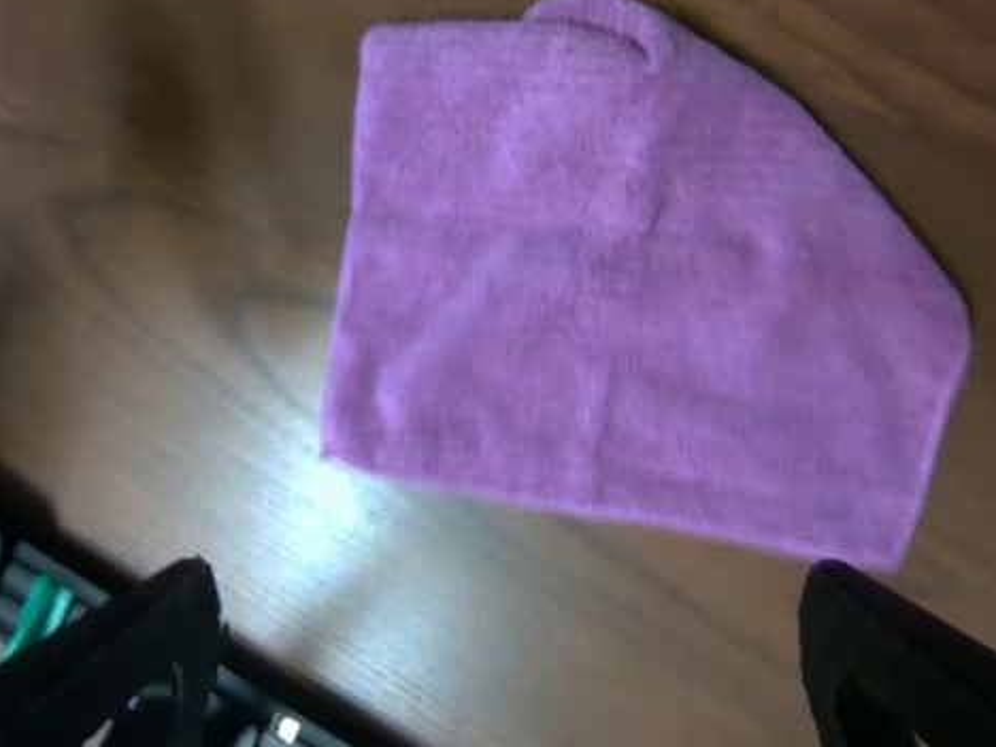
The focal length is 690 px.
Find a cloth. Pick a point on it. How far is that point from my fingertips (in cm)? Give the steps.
Where the fingertips would meet: at (498, 614), depth ≈ 9.5 cm
Cloth: at (650, 333), depth ≈ 32.5 cm
Forward = object depth - fingertip depth = 32.5 - 9.5 = 23.0 cm
Right of the fingertips ≈ 7.1 cm
Down from the fingertips ≈ -4.8 cm
Total distance = √(forward² + right² + down²) = √(23.0² + 7.1² + (-4.8)²) = 24.5 cm
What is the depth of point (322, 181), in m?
0.355
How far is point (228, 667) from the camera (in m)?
0.362
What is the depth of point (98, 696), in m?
0.070
